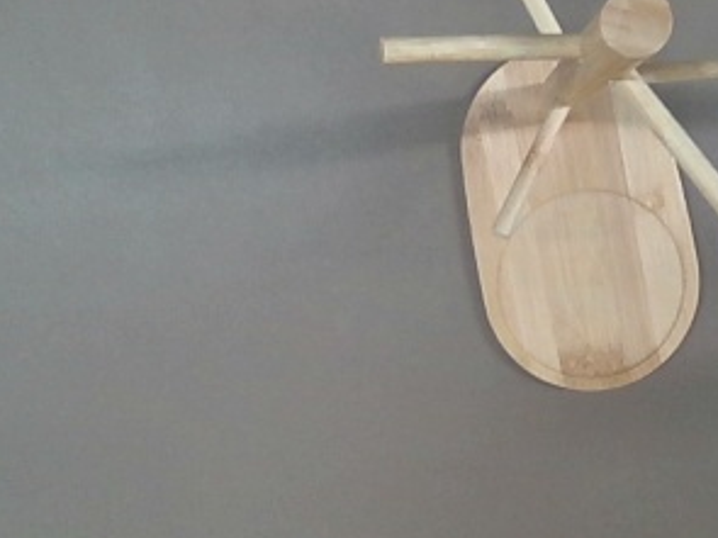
Q1. From the camera, how far is pixel (222, 334) in centimeters? Round it. Just the number.
A1. 63

Q2. At what distance from the camera does pixel (595, 395) appear in centimeters? Round it. Just the number.
A2. 60

Q3. What's the depth to pixel (453, 254) in centimeters? Round it. Just the number.
A3. 61

Q4. Estimate how far from the lens pixel (692, 83) is. Answer in centimeters. Round it. Just the number.
A4. 58

Q5. How much distance separates the camera from pixel (502, 310) in centimeters? Round it. Just the number.
A5. 59

Q6. the depth at pixel (651, 45) in centimeters? Round it. Just the number.
A6. 30

Q7. I'd like the distance from the camera to pixel (629, 334). Answer in centimeters. Round it. Just the number.
A7. 59

